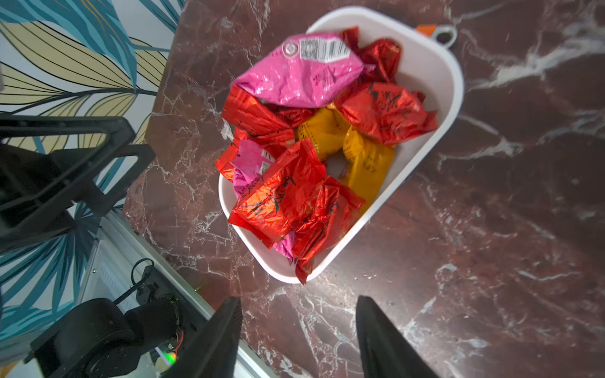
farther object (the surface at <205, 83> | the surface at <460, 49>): The surface at <205, 83>.
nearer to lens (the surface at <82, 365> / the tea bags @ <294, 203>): The tea bags @ <294, 203>.
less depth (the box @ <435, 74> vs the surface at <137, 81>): The box @ <435, 74>.
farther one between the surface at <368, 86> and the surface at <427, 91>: The surface at <427, 91>.
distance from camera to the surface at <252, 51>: 34 centimeters.
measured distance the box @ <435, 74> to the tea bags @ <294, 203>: 16 centimeters.
